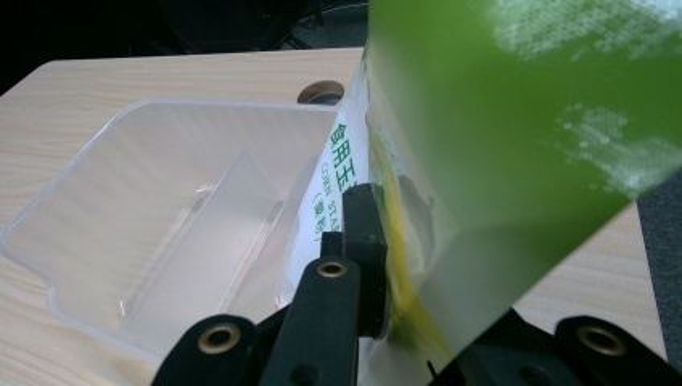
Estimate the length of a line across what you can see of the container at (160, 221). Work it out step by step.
Actual size: about 15.0 cm
Edges: (116, 344), (191, 101)
Apparent size = sqrt((191 - 116)^2 + (344 - 101)^2) = 254 px
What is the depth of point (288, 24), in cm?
173.9
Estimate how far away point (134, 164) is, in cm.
25.8
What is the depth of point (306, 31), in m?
1.826
